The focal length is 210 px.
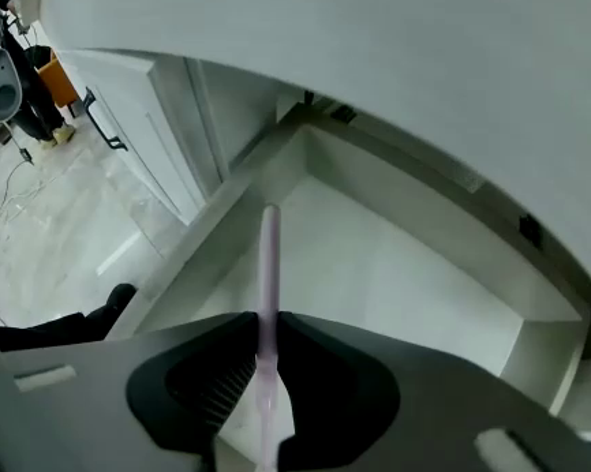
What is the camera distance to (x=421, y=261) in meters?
0.138

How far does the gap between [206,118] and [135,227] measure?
79.1cm

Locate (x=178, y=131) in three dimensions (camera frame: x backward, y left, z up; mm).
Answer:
(-85, 58, 52)

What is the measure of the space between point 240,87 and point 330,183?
0.089 m

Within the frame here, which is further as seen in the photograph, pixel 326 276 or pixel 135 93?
pixel 326 276

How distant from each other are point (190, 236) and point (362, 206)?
118 mm

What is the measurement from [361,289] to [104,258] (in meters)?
0.881

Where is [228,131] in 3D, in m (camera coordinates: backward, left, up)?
(-0.100, 0.036, 0.057)

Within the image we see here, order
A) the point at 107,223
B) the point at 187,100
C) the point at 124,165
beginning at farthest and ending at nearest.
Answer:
the point at 124,165
the point at 107,223
the point at 187,100

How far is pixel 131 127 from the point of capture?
0.149m

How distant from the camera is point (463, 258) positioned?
0.122m

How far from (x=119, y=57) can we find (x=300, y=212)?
146 millimetres

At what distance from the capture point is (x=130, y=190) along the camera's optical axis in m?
0.715

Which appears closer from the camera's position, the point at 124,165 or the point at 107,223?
the point at 107,223

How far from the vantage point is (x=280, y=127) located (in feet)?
0.354

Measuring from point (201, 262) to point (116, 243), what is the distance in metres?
0.801

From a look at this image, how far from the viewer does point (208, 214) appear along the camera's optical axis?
100 millimetres

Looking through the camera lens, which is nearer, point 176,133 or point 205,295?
point 176,133

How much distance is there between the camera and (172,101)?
2.78 inches

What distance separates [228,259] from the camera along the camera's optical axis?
0.442 feet

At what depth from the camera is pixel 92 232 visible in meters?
0.626

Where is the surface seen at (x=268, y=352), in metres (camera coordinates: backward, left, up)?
(-0.106, 0.014, -0.064)

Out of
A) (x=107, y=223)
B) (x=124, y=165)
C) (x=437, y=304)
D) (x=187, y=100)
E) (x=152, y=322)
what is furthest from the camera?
(x=124, y=165)
